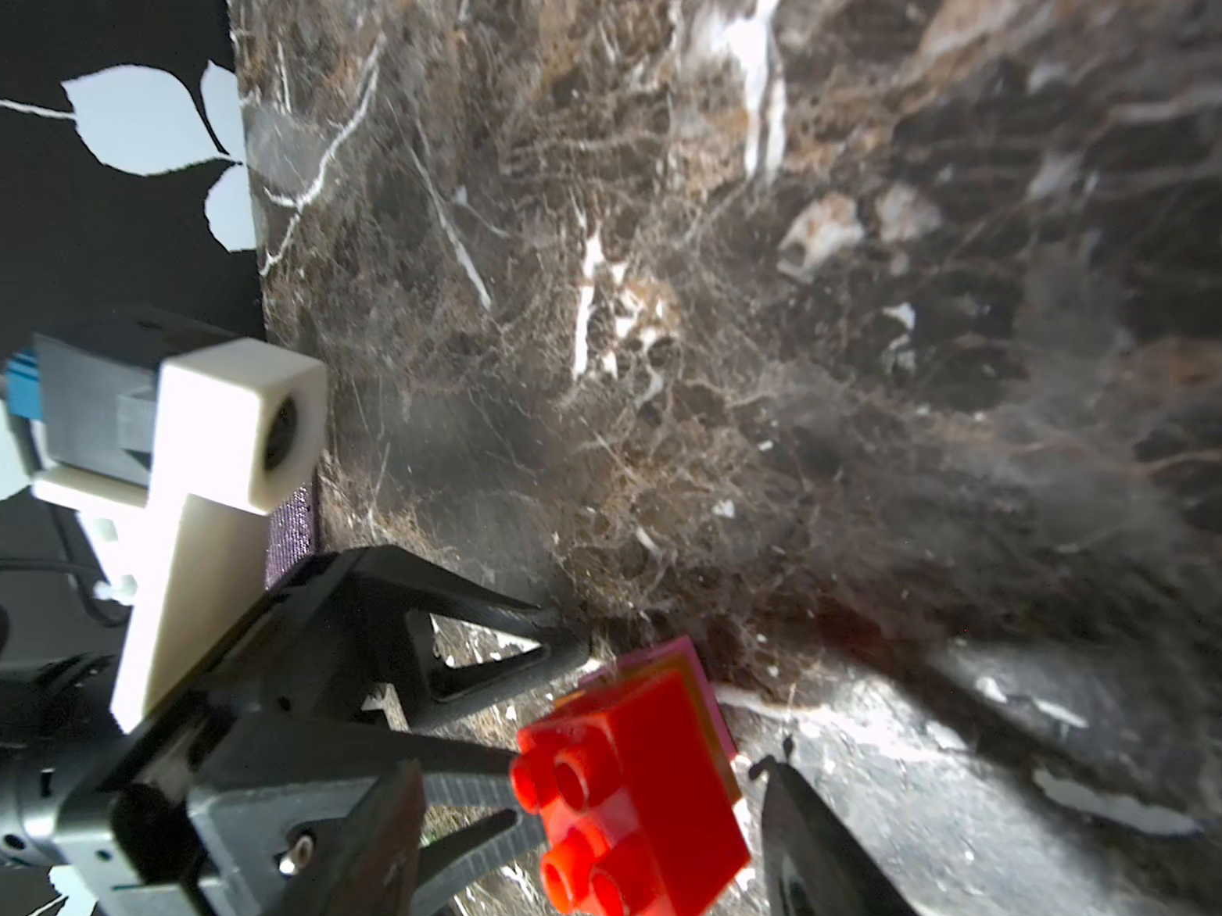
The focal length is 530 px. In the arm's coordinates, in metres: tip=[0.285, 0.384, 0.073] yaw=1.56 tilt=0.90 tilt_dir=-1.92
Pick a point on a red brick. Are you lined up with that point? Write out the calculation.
Red brick: at (648, 803)
Where the gripper would land if lowered straight down: (671, 730)
Error right in the image ≈ 0.001 m
Error up in the image ≈ -0.011 m
Image right, in the arm's axes = (cos(yaw), sin(yaw)) = (cos(1.56), sin(1.56)) = (0.011, 1.000)
Image up, in the arm's axes = (-sin(yaw), cos(yaw)) = (-1.000, 0.011)
Move = error right × image right + error up × image up = 0.001 × (0.011, 1.000) + (-0.011) × (-1.000, 0.011) = (0.011, 0.001) m
Target = tip + move = (0.285, 0.384) + (0.011, 0.001) = (0.296, 0.385) m
Distance to move = √(0.011² + 0.001²) = 0.011 m
Lined up (within 0.02 m)? 0.011 < 0.02, so yes
